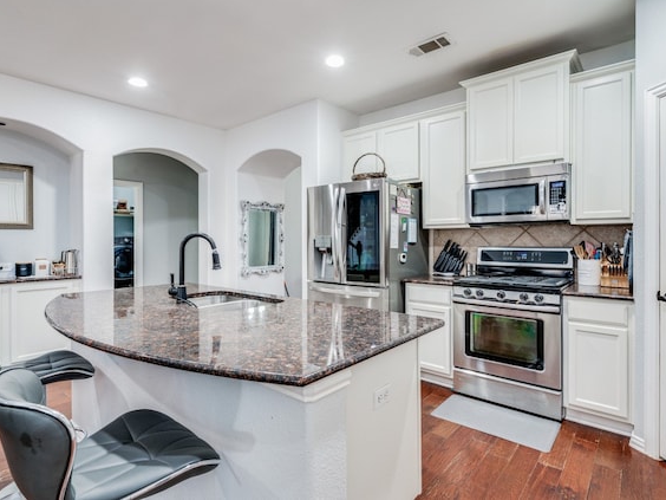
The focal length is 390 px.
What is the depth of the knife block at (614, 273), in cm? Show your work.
Edge pixels: (600, 278), (628, 278)
Actual size ≈ 20.3 cm
Apparent size = 628 - 600 = 28 px
Depth = focal length · actual size / apparent size = 390 · 20.3 / 28 = 282.8 cm
